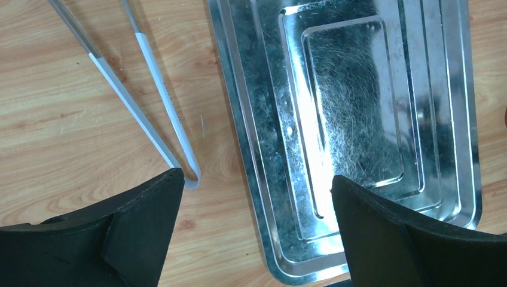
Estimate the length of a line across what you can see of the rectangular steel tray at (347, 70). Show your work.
True span ≈ 26.3 cm
Edge pixels: (240, 143), (476, 125)
Span in the image = √((476 − 240)² + (143 − 125)²) = 237 px
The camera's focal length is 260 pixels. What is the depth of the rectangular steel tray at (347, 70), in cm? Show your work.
Depth = focal length × true span / span in the image = 260 × 26.3 / 237 = 28.9 cm
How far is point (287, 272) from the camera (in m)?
0.284
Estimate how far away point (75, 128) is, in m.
0.242
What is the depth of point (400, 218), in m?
0.083
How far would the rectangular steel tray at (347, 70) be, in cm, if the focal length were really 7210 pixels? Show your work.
Depth = focal length × true span / span in the image = 7210 × 26.3 / 237 = 800.1 cm
